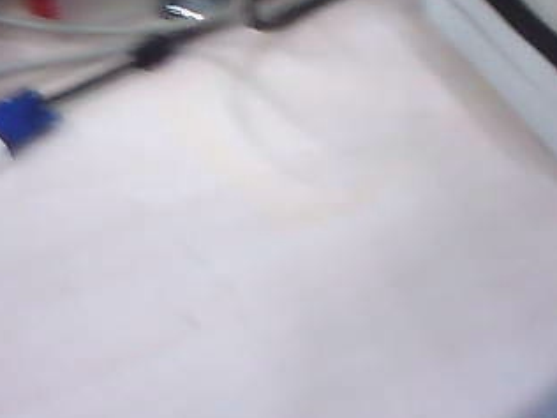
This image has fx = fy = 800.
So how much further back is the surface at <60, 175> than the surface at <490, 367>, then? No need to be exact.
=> 7 cm.
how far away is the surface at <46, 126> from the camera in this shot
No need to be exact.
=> 44 cm.
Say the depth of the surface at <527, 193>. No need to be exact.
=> 42 cm.
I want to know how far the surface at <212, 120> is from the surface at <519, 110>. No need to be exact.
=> 17 cm.
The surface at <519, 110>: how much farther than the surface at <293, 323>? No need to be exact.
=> 9 cm.
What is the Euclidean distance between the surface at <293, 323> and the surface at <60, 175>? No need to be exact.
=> 15 cm.
